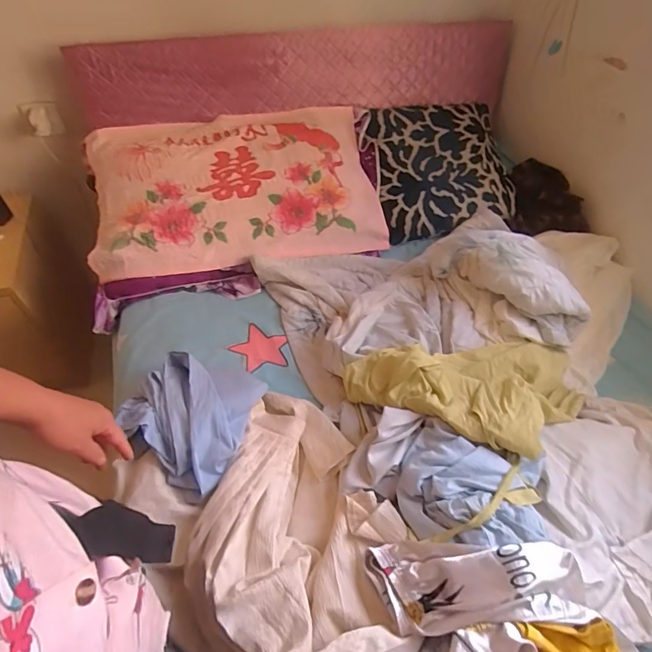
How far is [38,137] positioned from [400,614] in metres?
1.500

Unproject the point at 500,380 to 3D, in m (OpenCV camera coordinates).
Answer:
(0.333, 0.104, 0.820)

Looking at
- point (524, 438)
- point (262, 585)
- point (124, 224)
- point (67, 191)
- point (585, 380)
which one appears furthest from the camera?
point (67, 191)

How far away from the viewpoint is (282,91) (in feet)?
4.248

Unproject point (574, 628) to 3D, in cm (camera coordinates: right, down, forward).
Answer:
(32.6, 39.6, 56.6)

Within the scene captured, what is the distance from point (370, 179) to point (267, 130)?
0.333 meters

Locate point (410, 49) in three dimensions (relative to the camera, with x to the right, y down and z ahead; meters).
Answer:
(0.254, -0.829, 1.278)

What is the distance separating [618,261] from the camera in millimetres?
1098

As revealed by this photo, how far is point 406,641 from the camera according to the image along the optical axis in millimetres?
585

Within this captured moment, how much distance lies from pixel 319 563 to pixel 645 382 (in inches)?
35.10

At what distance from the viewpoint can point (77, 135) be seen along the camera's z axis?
130.4cm

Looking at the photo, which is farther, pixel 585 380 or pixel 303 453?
pixel 585 380

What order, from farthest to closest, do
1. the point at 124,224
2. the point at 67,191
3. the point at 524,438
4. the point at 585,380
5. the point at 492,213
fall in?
the point at 67,191, the point at 492,213, the point at 124,224, the point at 585,380, the point at 524,438

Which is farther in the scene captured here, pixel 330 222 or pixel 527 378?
pixel 330 222

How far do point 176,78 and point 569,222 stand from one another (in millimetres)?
1154

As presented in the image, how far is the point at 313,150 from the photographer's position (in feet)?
4.017

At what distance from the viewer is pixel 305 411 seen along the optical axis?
0.864m

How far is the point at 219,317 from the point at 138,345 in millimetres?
191

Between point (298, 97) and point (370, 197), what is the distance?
1.369ft

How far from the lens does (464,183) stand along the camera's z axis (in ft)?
4.029

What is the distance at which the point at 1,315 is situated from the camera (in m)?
1.159

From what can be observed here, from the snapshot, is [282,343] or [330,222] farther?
[330,222]

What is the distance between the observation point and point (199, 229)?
3.644 ft
